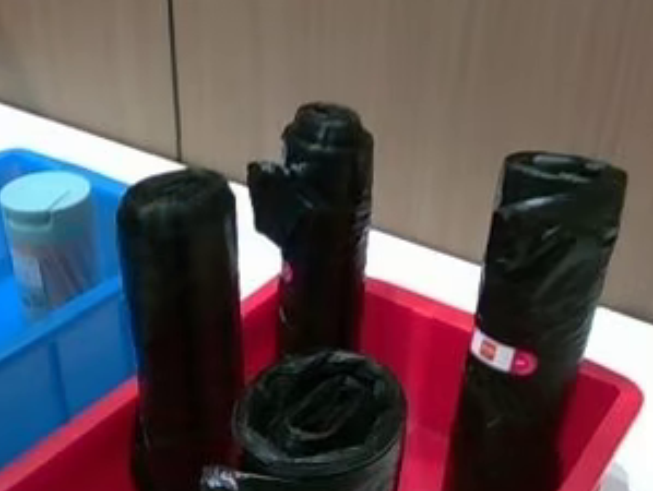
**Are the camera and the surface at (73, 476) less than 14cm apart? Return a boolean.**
False

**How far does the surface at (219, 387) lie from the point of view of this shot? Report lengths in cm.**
31.5cm.

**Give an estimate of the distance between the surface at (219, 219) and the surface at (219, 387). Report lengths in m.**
0.067m.

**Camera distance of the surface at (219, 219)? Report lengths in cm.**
28.8cm.

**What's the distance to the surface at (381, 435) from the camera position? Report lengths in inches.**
7.7in.

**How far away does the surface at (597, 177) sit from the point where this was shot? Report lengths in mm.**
314mm.

